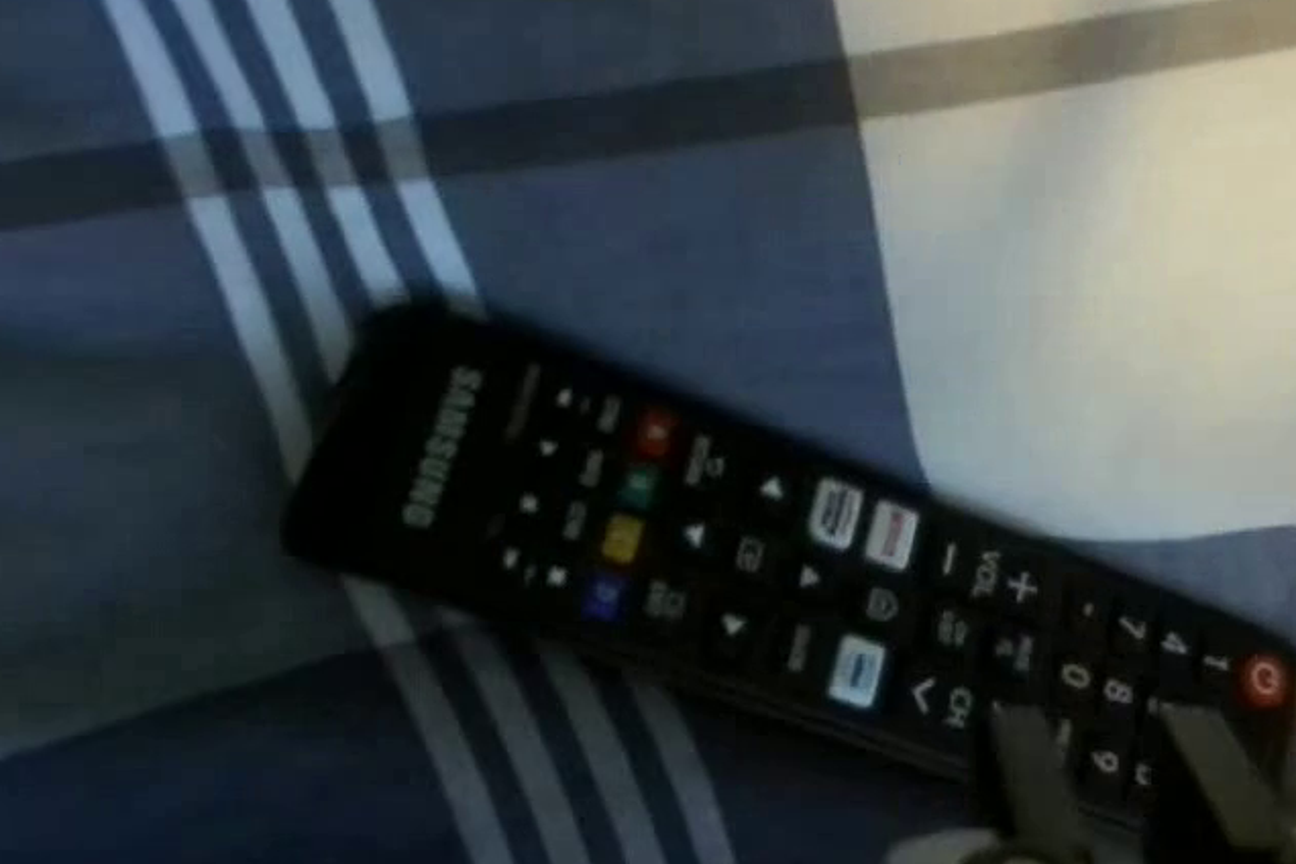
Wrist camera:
[INFO] the black remote control size along longest axis: 16 centimetres.
[INFO] the black remote control grasp width: 4 centimetres.
